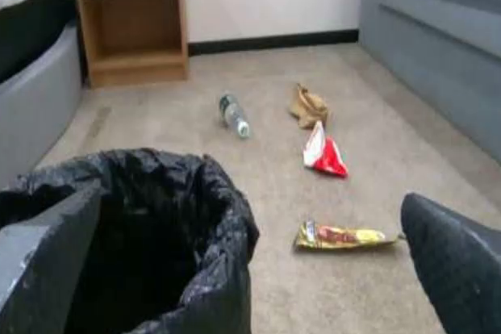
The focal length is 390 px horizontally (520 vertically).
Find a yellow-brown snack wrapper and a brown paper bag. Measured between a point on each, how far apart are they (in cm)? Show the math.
Yellow-brown snack wrapper: pixel (340, 235), depth: about 77.6 cm
Brown paper bag: pixel (308, 106), depth: about 120.0 cm
Gap in the image plane: about 27.4 cm
Depth gap = 120.0 - 77.6 = 42.4 cm
Distance = sqrt(gap in the image plane^2 + depth gap^2) = sqrt(27.4^2 + 42.4^2) = 50.5 cm
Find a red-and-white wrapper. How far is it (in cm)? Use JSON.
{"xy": [323, 154], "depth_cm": 101.2}
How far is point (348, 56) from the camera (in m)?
1.731
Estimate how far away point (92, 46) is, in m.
1.597
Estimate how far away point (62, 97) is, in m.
1.251
